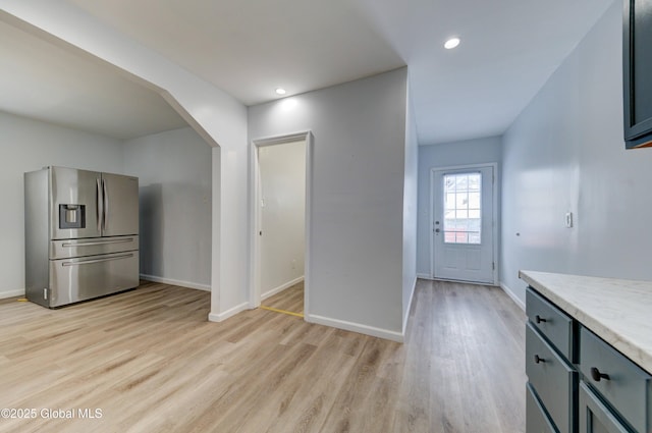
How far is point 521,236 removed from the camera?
3.25 metres

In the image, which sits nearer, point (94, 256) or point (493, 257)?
point (94, 256)

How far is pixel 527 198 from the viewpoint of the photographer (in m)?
3.07

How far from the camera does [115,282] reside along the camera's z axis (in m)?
3.62

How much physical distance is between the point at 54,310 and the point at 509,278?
6243 mm

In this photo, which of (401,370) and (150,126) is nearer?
(401,370)

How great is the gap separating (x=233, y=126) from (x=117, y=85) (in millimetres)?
1243

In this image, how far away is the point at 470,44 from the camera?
2.03 meters

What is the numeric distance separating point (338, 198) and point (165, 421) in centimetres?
211

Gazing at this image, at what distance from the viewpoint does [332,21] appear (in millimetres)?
1801

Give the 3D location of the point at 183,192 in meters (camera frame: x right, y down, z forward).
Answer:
(-2.38, -0.41, 4.05)

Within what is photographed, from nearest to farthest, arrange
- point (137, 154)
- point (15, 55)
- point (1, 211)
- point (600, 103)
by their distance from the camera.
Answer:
point (600, 103)
point (15, 55)
point (1, 211)
point (137, 154)

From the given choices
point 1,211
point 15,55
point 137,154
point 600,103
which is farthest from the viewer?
point 137,154

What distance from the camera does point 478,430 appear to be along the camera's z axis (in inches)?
53.2

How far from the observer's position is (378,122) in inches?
94.8

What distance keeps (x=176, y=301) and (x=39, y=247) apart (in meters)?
1.89

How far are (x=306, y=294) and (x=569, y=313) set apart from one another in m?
2.30

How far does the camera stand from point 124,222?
376cm

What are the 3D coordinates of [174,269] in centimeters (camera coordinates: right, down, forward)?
(-260, 91, 416)

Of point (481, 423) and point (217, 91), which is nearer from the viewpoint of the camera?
point (481, 423)

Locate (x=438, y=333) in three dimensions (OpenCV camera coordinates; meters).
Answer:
(1.16, 1.21, 2.49)

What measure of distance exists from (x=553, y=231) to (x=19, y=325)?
558 centimetres

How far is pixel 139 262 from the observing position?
13.6 ft
